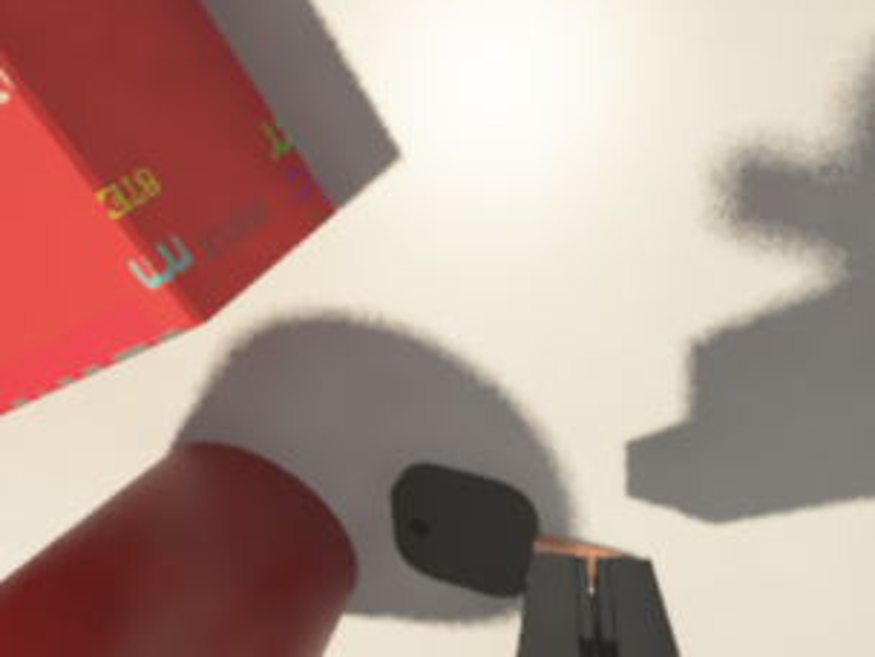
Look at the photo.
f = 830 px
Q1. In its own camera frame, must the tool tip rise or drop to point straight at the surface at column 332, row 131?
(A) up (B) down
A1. A

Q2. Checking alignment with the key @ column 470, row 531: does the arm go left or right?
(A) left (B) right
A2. A

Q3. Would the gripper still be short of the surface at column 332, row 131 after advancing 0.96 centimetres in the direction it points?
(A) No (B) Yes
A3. B

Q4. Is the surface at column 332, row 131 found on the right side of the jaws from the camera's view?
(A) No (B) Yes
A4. A

